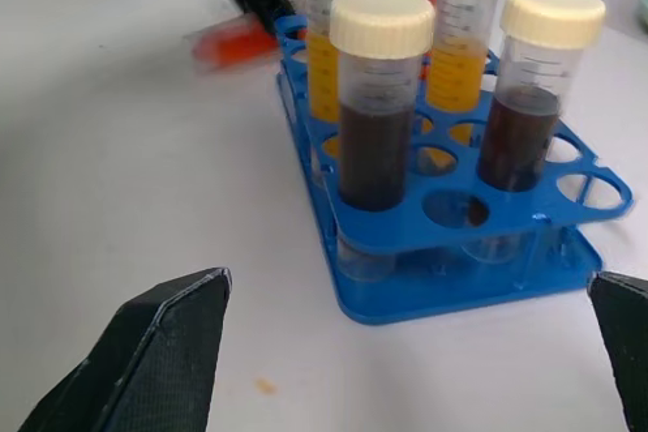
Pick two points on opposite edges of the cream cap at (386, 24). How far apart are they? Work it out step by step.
Actual size: about 3.2 cm
Opposite edges: (332, 21), (432, 27)
Size in the image = sqrt((432 - 332)^2 + (27 - 21)^2) = 100 px
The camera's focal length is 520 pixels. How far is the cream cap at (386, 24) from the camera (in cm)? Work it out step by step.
Distance = focal length * actual size / size in the image = 520 * 3.2 / 100 = 16.6 cm
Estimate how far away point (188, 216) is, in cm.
27.0
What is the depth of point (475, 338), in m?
0.218
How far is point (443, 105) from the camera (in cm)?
26.3
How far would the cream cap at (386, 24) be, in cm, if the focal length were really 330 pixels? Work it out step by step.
Distance = focal length * actual size / size in the image = 330 * 3.2 / 100 = 10.6 cm
